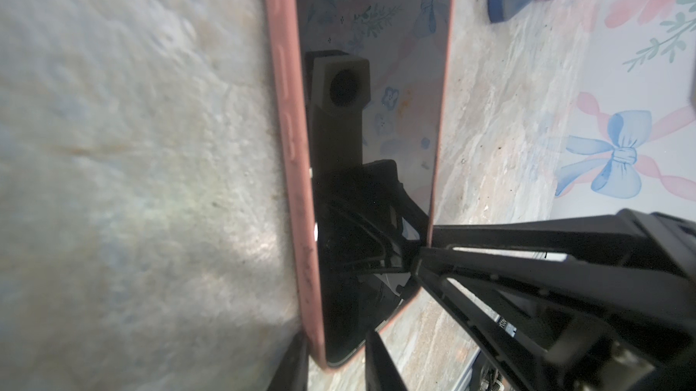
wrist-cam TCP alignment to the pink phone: 1 centimeter to the right, 10 centimeters up
